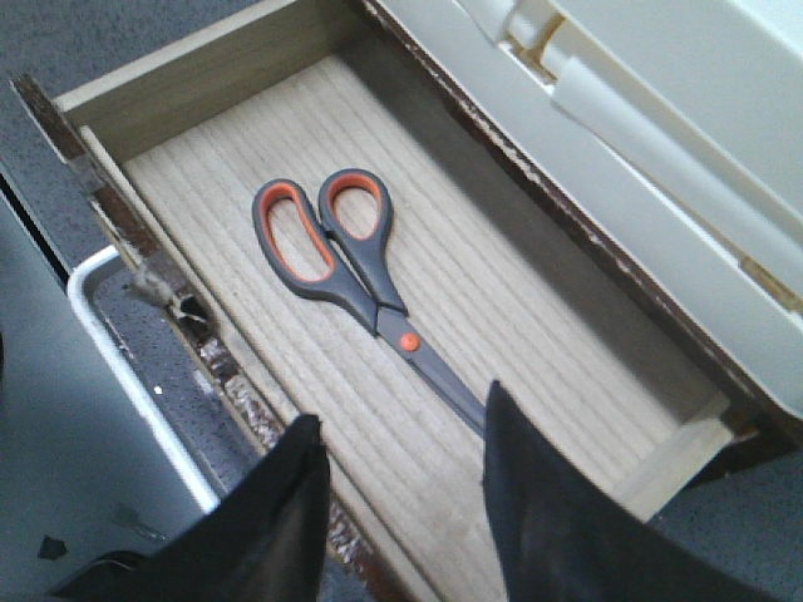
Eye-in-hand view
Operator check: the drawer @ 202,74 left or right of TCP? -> Pretty sure it's left.
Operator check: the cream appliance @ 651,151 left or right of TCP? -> Pretty sure it's right.
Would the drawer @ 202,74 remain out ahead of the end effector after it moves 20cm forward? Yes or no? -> yes
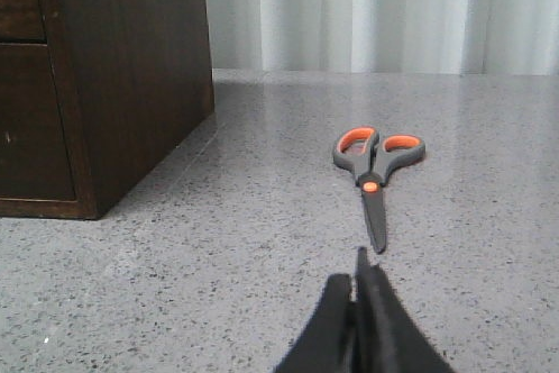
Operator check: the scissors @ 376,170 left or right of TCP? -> Pretty sure it's right.
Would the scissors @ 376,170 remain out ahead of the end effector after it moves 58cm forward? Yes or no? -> no
